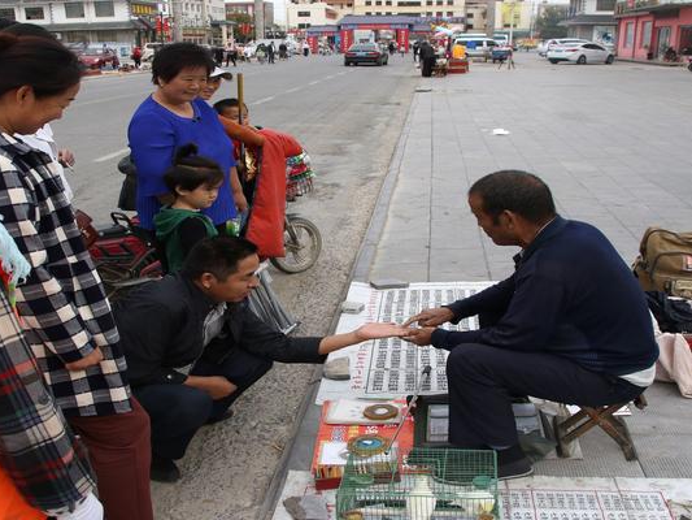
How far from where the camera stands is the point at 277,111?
1544cm

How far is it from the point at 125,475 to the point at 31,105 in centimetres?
108

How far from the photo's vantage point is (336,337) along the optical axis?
2.89 meters

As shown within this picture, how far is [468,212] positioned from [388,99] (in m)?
12.9

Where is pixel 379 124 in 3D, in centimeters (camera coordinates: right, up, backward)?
(67, 272, -1394)

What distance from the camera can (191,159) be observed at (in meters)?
3.39

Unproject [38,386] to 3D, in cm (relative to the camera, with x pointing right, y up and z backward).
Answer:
(-58, -24, -130)

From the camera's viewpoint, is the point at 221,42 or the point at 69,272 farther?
the point at 221,42

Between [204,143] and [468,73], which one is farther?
[468,73]

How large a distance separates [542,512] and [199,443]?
145 centimetres

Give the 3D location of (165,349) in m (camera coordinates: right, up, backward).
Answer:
(-0.67, -0.33, -2.58)

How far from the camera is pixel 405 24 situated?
67.9m

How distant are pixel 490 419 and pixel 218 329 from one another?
115cm

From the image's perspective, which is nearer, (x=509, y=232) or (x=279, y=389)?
(x=509, y=232)

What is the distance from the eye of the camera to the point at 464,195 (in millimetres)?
7475

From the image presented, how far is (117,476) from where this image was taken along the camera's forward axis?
6.60 feet

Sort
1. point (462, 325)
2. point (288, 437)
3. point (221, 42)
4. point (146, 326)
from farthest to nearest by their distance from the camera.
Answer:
point (221, 42), point (462, 325), point (288, 437), point (146, 326)

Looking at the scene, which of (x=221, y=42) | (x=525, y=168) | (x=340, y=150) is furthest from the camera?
(x=221, y=42)

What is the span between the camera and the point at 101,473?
200cm

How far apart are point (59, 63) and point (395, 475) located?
1.76 meters

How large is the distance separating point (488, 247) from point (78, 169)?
5579 mm

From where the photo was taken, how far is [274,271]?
5210 mm

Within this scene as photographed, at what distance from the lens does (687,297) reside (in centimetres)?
365
